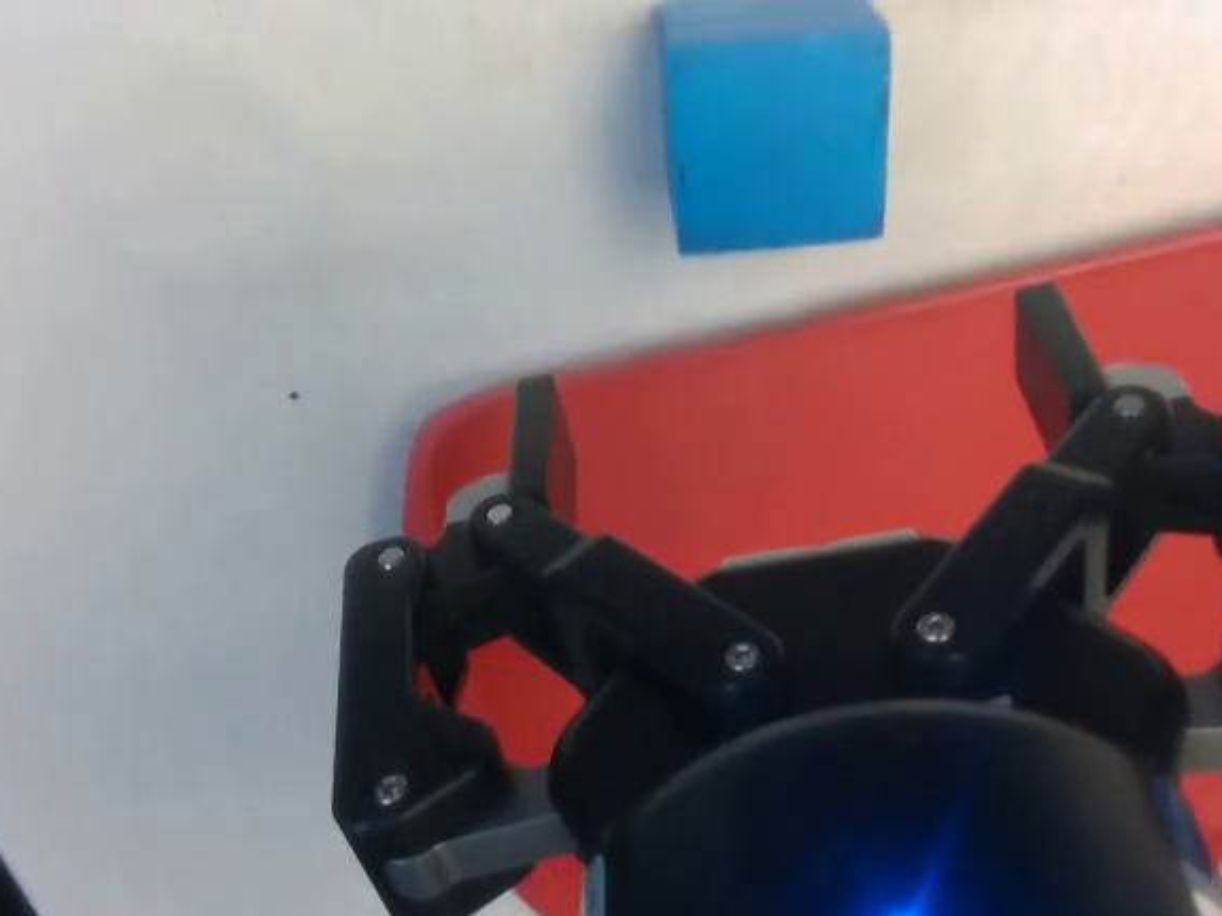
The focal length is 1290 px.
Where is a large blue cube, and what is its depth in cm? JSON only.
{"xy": [776, 83], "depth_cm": 28.7}
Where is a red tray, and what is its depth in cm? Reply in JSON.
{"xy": [876, 419], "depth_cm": 39.2}
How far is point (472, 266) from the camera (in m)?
0.36
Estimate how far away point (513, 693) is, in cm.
43.0
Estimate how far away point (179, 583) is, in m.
0.42
